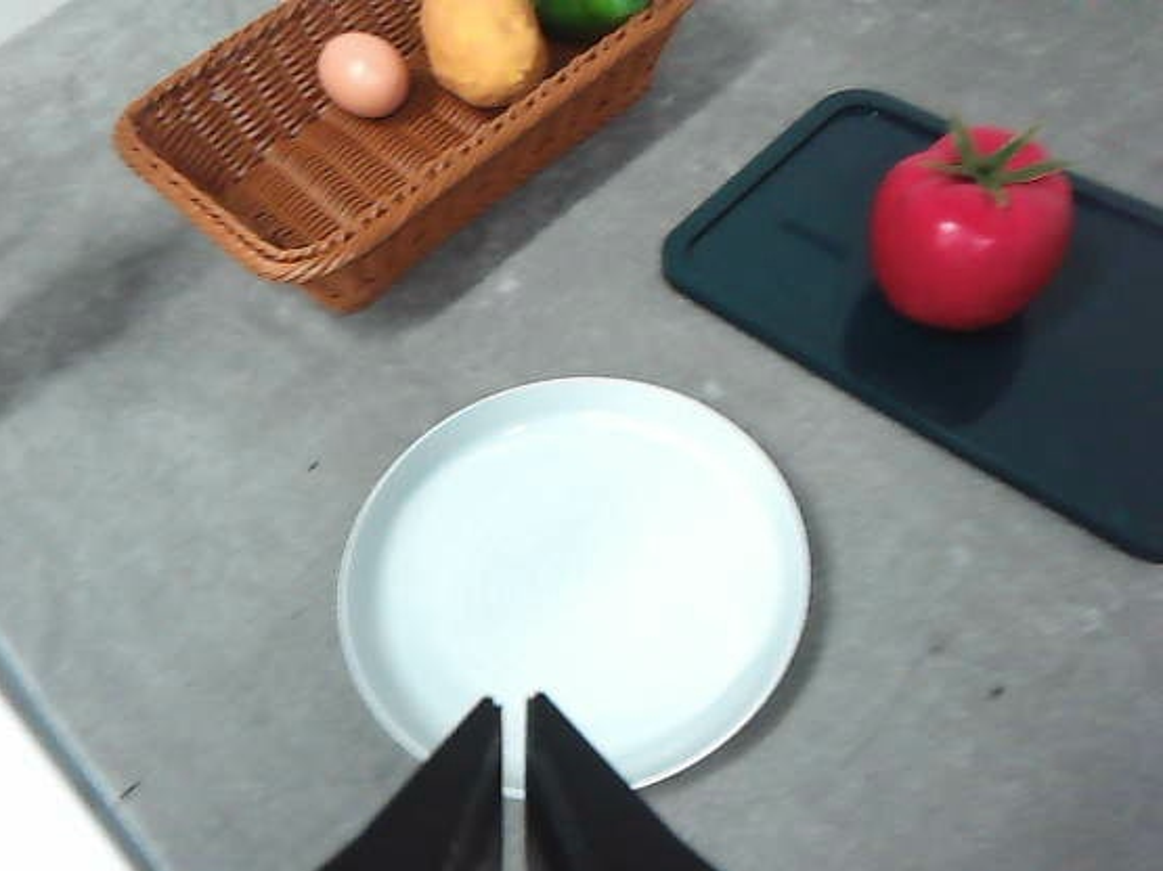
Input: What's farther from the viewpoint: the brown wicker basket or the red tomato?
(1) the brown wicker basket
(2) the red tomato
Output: (1) the brown wicker basket
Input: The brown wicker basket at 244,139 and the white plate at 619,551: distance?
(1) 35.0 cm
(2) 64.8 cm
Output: (1) 35.0 cm
